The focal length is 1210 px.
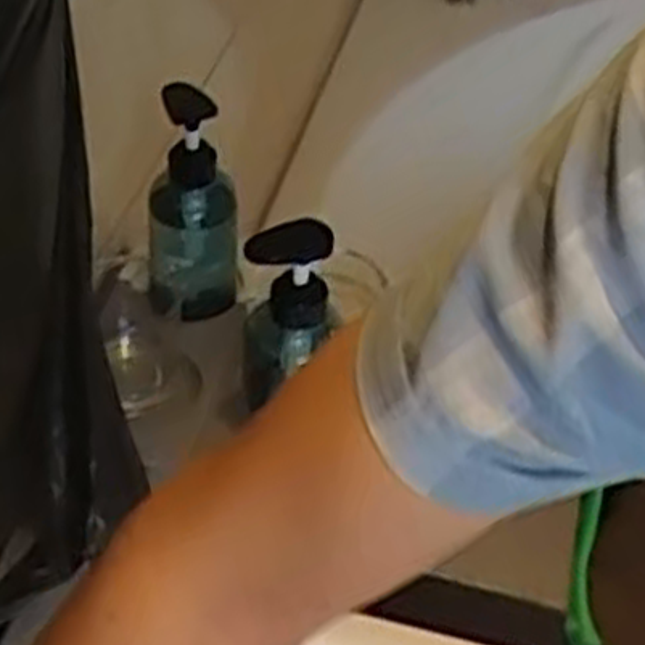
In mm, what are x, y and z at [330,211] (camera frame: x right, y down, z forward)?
(12, -160, 1740)

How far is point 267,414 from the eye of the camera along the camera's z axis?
0.407 meters

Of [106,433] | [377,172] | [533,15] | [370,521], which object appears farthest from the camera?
[533,15]

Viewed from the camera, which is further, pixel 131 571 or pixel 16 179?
pixel 16 179

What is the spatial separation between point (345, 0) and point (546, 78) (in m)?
0.405

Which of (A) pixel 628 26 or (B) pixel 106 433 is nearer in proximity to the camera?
(B) pixel 106 433

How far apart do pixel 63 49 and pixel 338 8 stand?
4.945 feet

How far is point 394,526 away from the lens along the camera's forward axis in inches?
15.21

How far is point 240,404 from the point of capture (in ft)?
2.740

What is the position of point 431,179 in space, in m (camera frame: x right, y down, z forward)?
(0.165, -0.217, 1.840)

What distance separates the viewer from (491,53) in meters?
1.874

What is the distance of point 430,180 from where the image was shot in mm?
1837

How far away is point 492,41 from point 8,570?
144.2cm

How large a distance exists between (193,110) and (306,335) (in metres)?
0.187

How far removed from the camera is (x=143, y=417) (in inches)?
31.13

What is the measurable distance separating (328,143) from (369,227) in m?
0.141

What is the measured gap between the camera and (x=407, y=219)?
181.7 cm

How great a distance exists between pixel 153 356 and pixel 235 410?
2.67 inches

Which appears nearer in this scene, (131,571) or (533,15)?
(131,571)

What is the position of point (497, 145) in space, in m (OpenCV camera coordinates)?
(0.272, -0.276, 1.895)

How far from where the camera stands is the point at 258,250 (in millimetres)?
695

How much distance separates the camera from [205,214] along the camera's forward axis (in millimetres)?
848

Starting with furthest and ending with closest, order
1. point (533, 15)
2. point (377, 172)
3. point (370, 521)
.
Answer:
point (533, 15) > point (377, 172) > point (370, 521)
